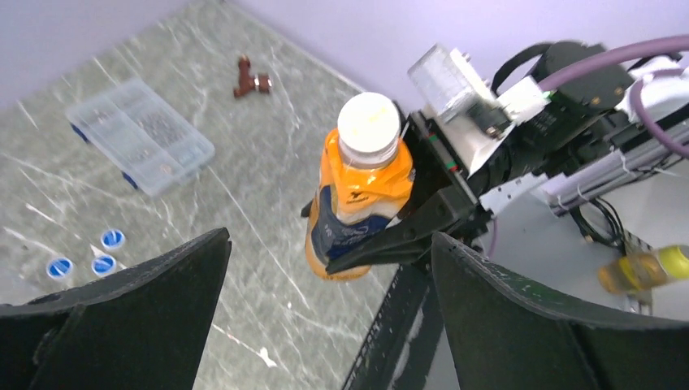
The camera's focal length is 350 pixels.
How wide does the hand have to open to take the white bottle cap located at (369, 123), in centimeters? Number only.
3
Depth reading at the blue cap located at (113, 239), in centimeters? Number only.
52
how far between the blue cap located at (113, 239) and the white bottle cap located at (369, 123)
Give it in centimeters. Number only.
51
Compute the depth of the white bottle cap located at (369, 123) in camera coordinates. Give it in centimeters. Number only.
17
